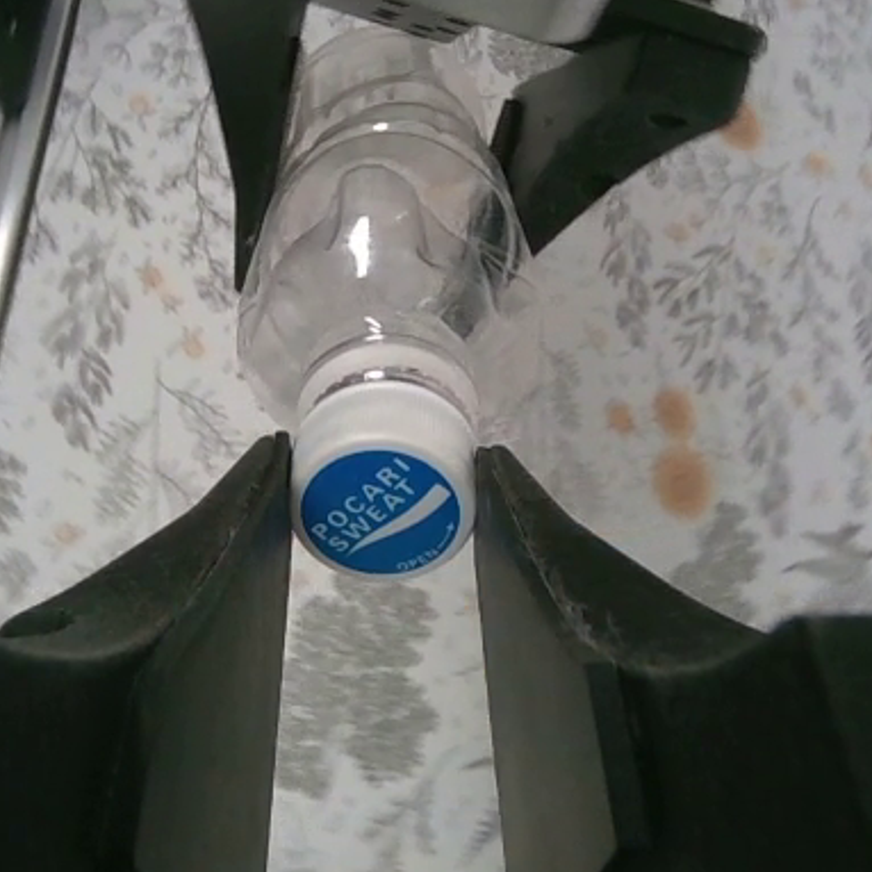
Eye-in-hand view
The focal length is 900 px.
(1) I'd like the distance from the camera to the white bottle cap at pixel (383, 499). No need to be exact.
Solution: 14 cm
